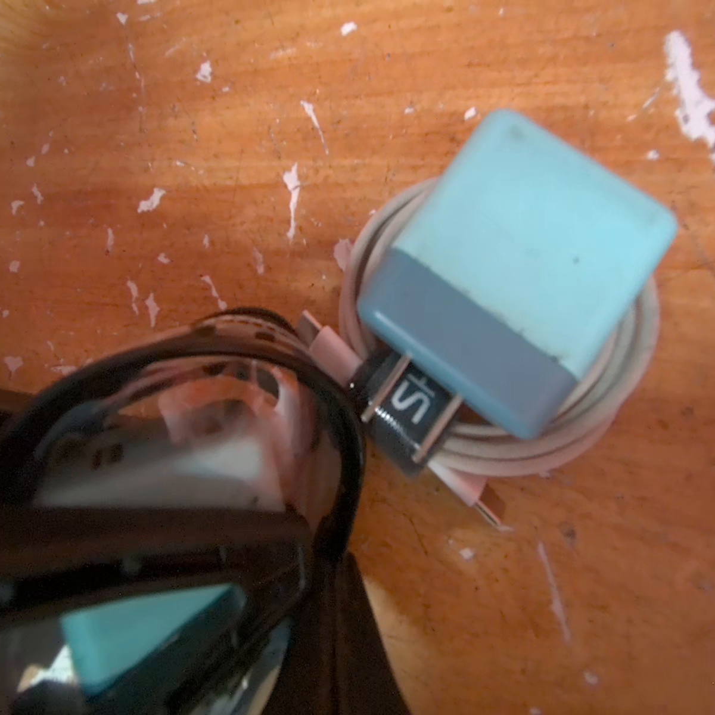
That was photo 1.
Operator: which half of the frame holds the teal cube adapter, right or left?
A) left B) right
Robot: B
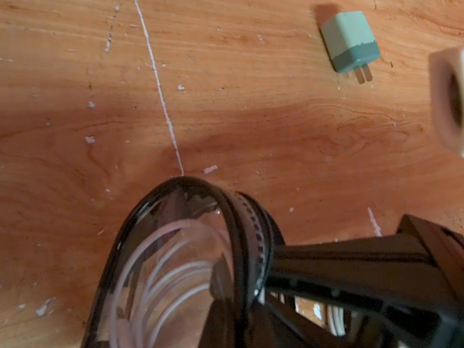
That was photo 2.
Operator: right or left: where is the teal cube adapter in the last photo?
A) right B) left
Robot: A
